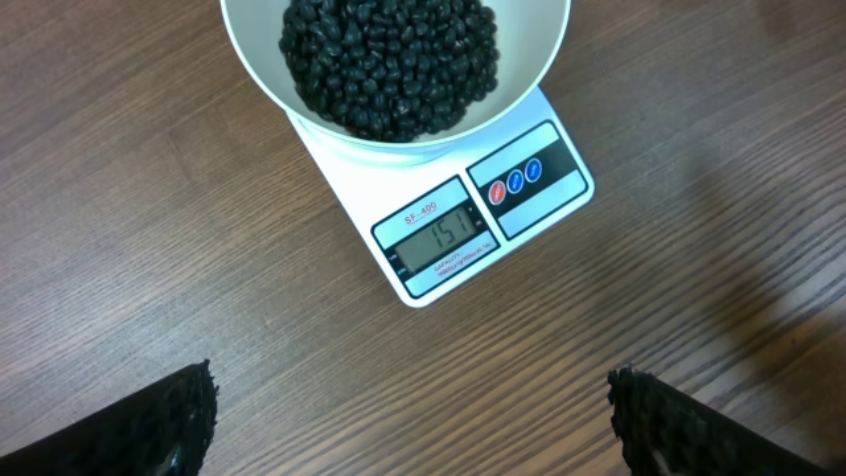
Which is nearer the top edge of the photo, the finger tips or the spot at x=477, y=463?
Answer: the finger tips
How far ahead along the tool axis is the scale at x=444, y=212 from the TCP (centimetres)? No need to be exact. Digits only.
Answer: 19
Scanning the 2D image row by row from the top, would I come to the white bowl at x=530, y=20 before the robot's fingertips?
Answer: yes
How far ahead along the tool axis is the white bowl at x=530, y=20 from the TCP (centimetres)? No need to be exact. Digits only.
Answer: 20
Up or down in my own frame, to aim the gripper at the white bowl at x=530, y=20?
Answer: up
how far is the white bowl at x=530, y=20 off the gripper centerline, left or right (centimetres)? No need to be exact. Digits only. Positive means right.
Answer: 6
